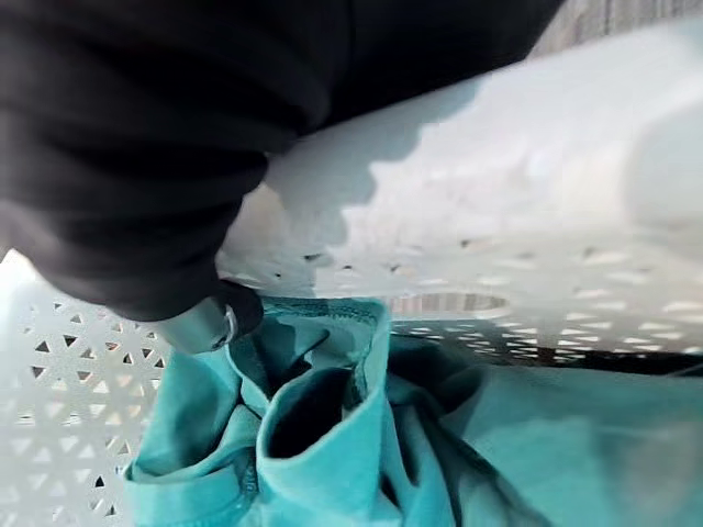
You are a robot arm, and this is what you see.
[INFO] pixel (196, 393) distance to camera (m): 0.127
[INFO] farther from camera (pixel (551, 399) vs pixel (625, 291)): pixel (551, 399)
[INFO] pixel (177, 290)–pixel (503, 312) distance (m): 0.082
[INFO] pixel (645, 434) depth estimate (m): 0.099
[INFO] estimated 3D distance, pixel (196, 393) to pixel (625, 291) (m): 0.135
[INFO] nearer item, pixel (177, 290) vs pixel (176, 453): pixel (177, 290)
